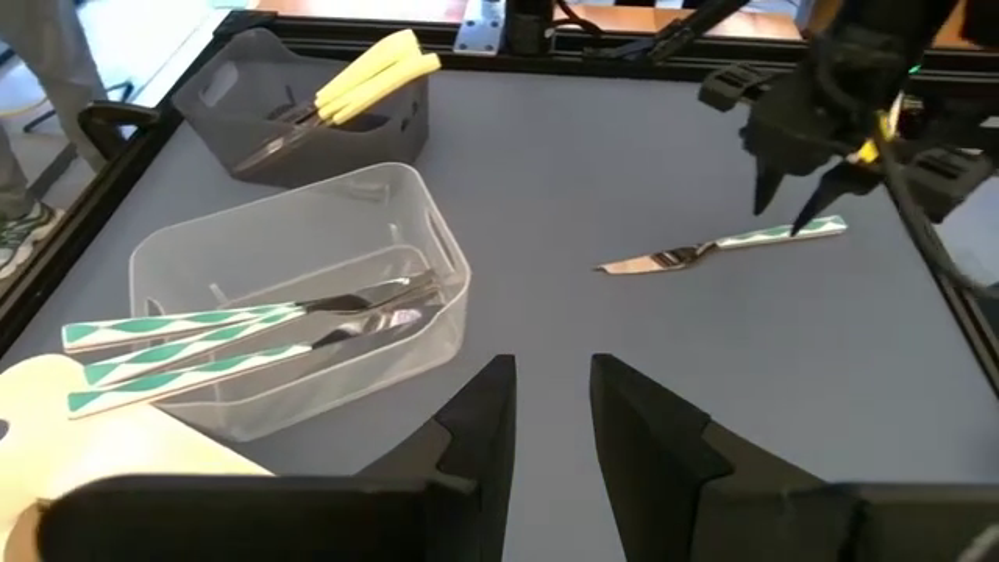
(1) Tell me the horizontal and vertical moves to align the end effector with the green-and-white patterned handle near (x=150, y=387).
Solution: Left by 19.1 centimeters / down by 8.0 centimeters.
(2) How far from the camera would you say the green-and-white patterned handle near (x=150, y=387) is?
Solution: 25.5 centimeters.
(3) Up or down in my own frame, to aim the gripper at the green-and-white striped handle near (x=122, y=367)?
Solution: Down.
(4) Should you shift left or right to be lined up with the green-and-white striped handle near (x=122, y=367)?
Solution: Left.
